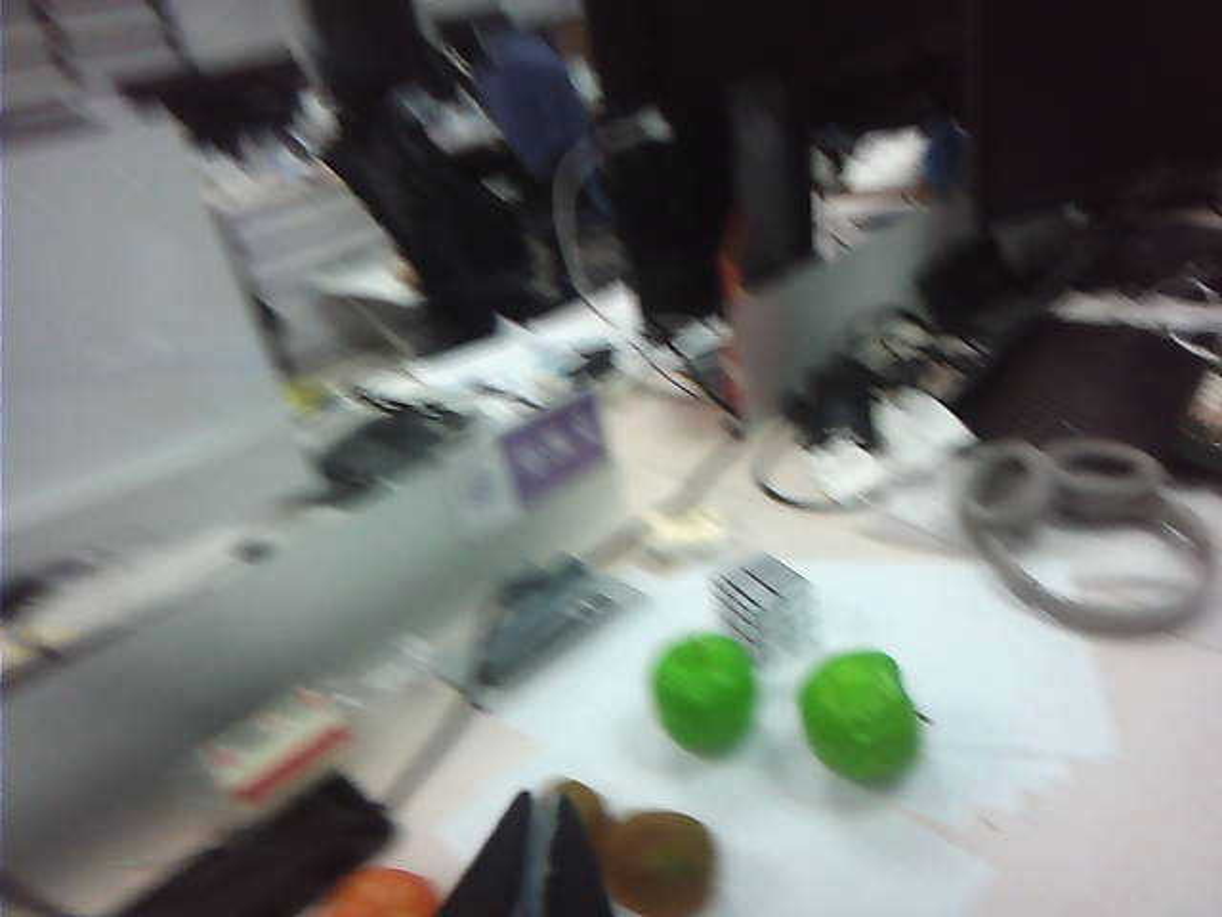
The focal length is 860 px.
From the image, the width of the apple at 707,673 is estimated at 3 inches.
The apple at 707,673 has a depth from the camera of 23 inches.
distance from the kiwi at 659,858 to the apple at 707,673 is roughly 5 inches
